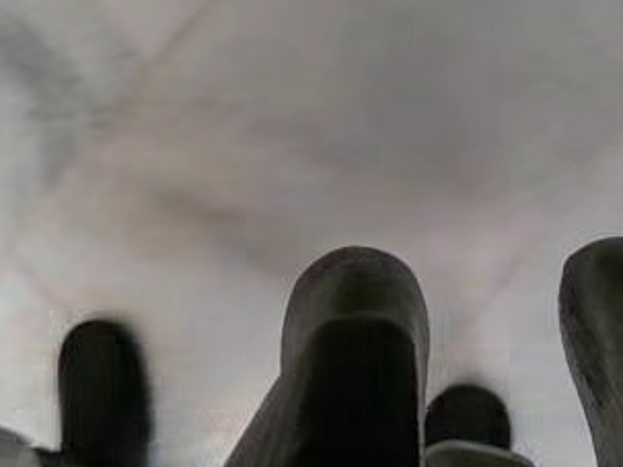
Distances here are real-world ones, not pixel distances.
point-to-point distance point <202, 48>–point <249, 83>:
4.8 cm
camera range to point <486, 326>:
62.2 cm
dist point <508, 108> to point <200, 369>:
31.3 cm
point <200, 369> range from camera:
65.4 cm
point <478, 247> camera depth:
62.6 cm
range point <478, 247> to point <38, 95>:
37.5 cm
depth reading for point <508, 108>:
62.7 cm
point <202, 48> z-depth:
67.0 cm
